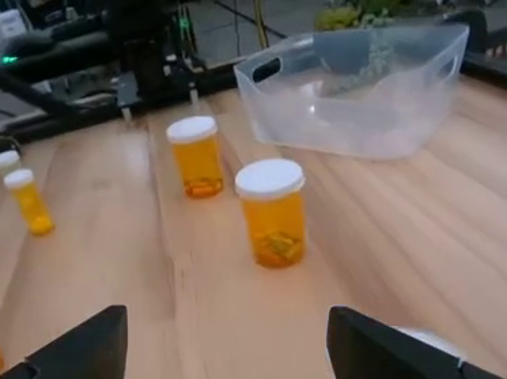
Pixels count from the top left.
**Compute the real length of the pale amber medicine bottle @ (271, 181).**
7.5 cm

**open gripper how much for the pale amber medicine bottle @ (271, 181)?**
3.9 cm

